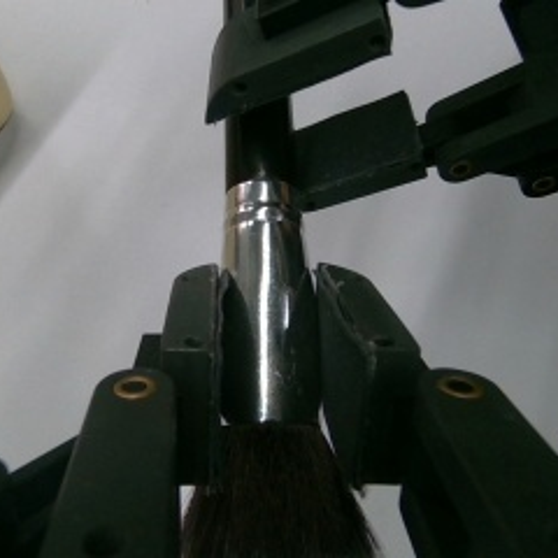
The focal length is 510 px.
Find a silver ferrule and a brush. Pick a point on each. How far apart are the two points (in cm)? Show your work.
Silver ferrule: pixel (268, 301), depth ~ 9.0 cm
Brush: pixel (275, 508), depth ~ 7.1 cm
Offset across the image ~ 2.8 cm
Depth offset = 9.0 - 7.1 = 1.9 cm
Distance = sqrt(offset across the image**2 + depth offset**2) = sqrt(2.8**2 + 1.9**2) = 3.4 cm
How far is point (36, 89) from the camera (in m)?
0.276
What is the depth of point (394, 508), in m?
0.190
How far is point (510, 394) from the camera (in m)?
0.201
